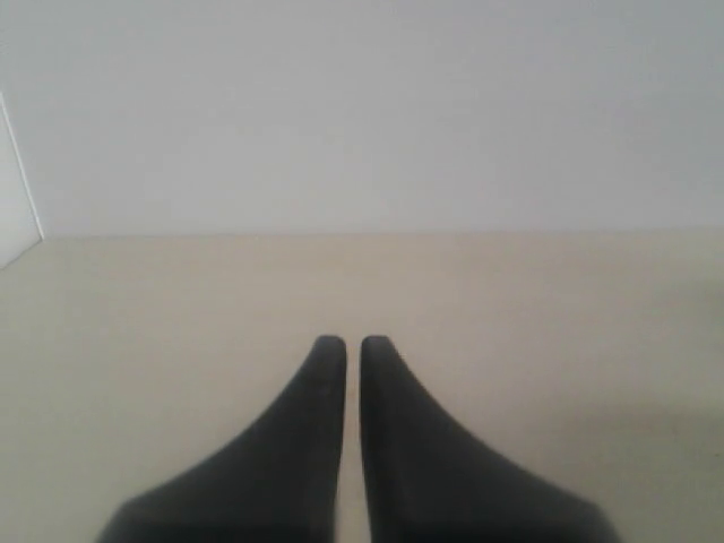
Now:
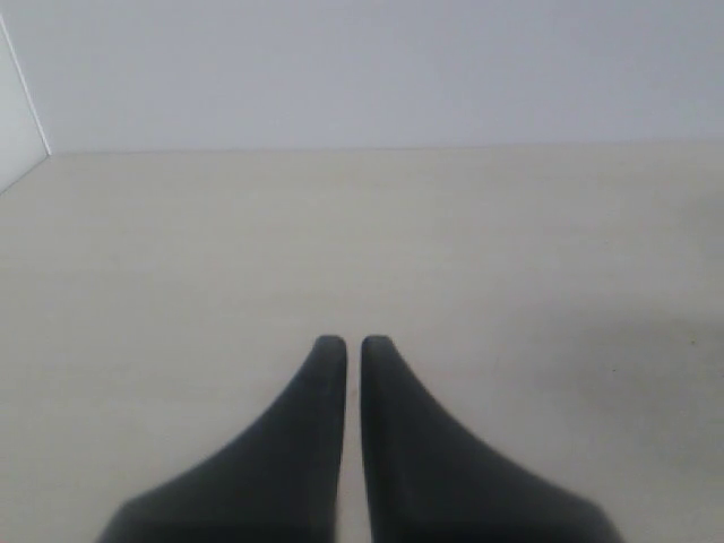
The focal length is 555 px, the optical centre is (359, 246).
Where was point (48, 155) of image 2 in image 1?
[41, 239]
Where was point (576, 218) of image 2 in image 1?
[555, 306]
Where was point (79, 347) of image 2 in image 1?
[61, 441]
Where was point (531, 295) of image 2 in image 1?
[514, 385]
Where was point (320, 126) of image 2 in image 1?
[309, 213]
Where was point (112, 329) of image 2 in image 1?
[95, 421]
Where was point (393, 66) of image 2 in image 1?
[378, 159]
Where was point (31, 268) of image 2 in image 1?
[16, 356]
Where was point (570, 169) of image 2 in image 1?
[549, 256]
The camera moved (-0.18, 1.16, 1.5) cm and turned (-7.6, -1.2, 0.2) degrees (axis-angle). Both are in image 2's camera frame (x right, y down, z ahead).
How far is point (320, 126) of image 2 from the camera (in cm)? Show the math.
Match in image 1: (309, 213)
Lens distortion: small
With the camera's turn undone = (309, 213) rotated by (7.6, 1.2, -0.2) degrees = (320, 138)
Parallax in y = 138 − 126 = 12 px
Pixels from centre = 138 − 246 = -108 px
Depth = (focal length × move down − pixels from centre × move ahead) / parallax = (555 × 1.16 − (-108) × 1.5) / 12 = (643.8 − (-162)) / 12 = 805.8 / 12 = 67.1 cm
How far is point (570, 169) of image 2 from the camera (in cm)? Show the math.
Match in image 1: (549, 256)
Lens distortion: small
With the camera's turn undone = (549, 256) rotated by (7.6, 1.2, -0.2) degrees = (563, 181)
Parallax in y = 181 − 169 = 12 px
Pixels from centre = 181 − 246 = -65 px
Depth = (focal length × move down − pixels from centre × move ahead) / parallax = (555 × 1.16 − (-65) × 1.5) / 12 = (643.8 − (-97.5)) / 12 = 741.3 / 12 = 61.8 cm
